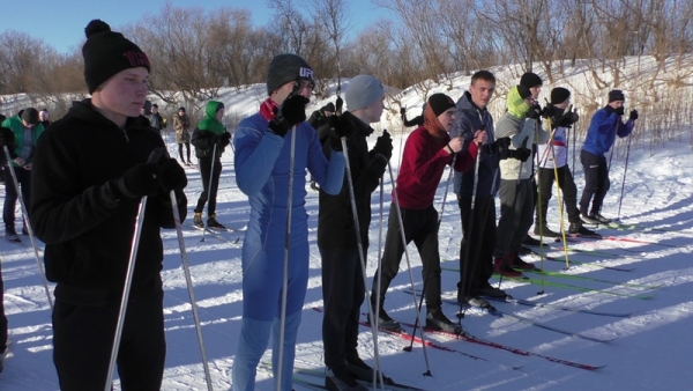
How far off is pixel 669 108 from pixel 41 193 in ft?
45.0

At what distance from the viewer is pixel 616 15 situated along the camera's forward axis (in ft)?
50.0

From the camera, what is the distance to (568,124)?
5.66 m

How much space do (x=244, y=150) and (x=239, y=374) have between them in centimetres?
104

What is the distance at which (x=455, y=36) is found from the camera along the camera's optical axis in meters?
19.6

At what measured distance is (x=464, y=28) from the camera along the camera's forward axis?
19.3 metres

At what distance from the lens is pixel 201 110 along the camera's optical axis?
28.4 metres

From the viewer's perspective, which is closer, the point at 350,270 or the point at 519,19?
the point at 350,270

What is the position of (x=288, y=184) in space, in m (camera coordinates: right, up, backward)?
(-0.27, 0.05, -2.39)

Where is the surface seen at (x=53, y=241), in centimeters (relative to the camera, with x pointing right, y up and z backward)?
(-89, -14, -155)

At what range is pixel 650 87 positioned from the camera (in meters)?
12.9

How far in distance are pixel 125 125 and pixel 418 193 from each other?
231cm

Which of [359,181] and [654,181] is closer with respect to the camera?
[359,181]

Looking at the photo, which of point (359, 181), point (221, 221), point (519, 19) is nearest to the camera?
point (359, 181)

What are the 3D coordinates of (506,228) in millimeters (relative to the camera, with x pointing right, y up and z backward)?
(1587, -327, -5066)

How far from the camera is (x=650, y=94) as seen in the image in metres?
13.0

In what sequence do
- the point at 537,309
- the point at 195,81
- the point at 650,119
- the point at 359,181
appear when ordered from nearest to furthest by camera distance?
the point at 359,181
the point at 537,309
the point at 650,119
the point at 195,81

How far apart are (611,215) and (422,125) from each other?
17.6 ft

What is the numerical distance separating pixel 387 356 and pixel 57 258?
2375mm

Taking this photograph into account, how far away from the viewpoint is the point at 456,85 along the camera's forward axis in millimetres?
19391

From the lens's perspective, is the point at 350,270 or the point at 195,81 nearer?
the point at 350,270

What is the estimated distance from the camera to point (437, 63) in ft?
65.5

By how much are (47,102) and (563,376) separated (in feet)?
107
